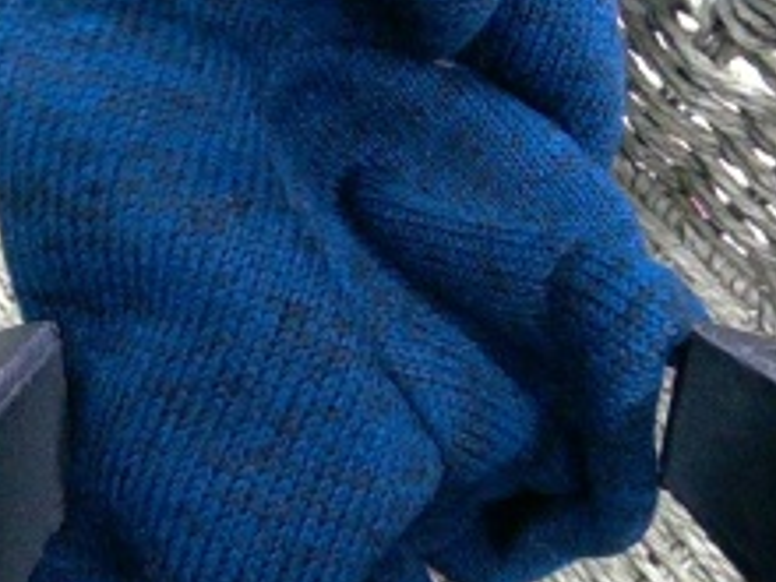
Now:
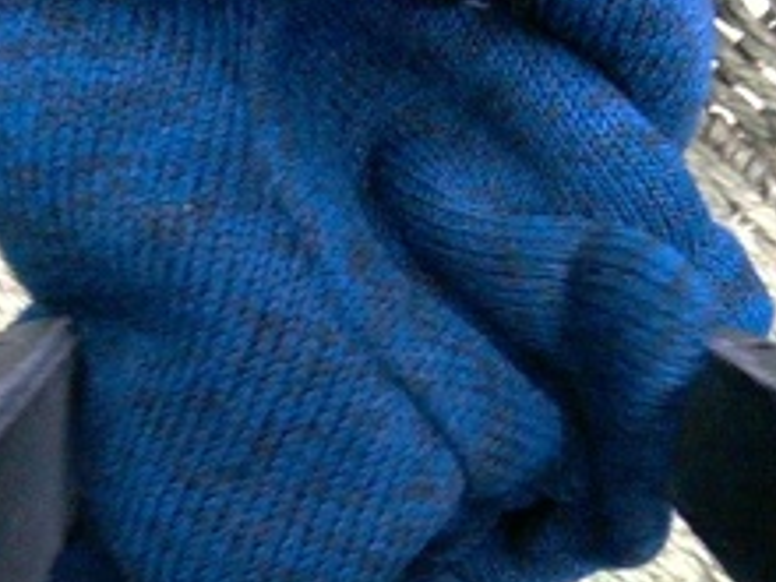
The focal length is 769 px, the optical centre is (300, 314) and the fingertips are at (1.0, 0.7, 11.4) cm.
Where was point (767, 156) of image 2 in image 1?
[681, 205]
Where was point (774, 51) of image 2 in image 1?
[672, 118]
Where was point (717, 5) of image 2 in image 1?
[628, 78]
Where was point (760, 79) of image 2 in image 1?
[665, 140]
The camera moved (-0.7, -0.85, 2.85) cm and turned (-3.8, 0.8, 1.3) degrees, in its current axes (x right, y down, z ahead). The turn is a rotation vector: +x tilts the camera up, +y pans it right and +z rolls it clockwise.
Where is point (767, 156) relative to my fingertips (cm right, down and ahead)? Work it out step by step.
In image 1: (681, 205)
Lens distortion: small
Without the rotation = (681, 205) rotated by (3.8, -0.8, -1.3) degrees = (669, 145)
Parallax in x = 669 − 767 = -98 px
Pixels from centre = 669 − 300 = 369 px
Depth = (focal length × move right − pixels from centre × move ahead) ÷ parallax = (769 × (-0.7) − 369 × 2.85) ÷ (-98) = (-538.3 − 1051.65) ÷ (-98) = -1589.95 ÷ (-98) = 16.2 cm
Right of the camera = (x − centre x) × depth ÷ focal length = (767 − 300) × 16.2 ÷ 769 = 9.8 cm
Down from the camera = (y − centre y) × depth ÷ focal length = (156 − 314) × 16.2 ÷ 769 = -3.3 cm
From the fingertips = (right, down, depth) − fingertips = (9.8, -3.3, 16.2) − (1.0, 0.7, 11.4) = (8.8, -4.0, 4.8) cm
Is that point where the fingertips would close? no
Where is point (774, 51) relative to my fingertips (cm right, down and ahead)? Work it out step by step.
In image 1: (672, 118)
Lens distortion: small
Without the rotation = (672, 118) rotated by (3.8, -0.8, -1.3) degrees = (661, 56)
Parallax in x = 661 − 774 = -113 px
Pixels from centre = 661 − 300 = 361 px
Depth = (focal length × move right − pixels from centre × move ahead) ÷ parallax = (769 × (-0.7) − 361 × 2.85) ÷ (-113) = (-538.3 − 1028.85) ÷ (-113) = -1567.15 ÷ (-113) = 13.9 cm
Right of the camera = (x − centre x) × depth ÷ focal length = (774 − 300) × 13.9 ÷ 769 = 8.6 cm
Down from the camera = (y − centre y) × depth ÷ focal length = (51 − 314) × 13.9 ÷ 769 = -4.8 cm
From the fingertips = (right, down, depth) − fingertips = (8.6, -4.8, 13.9) − (1.0, 0.7, 11.4) = (7.6, -5.5, 2.5) cm
Is that point where the fingertips would close? no
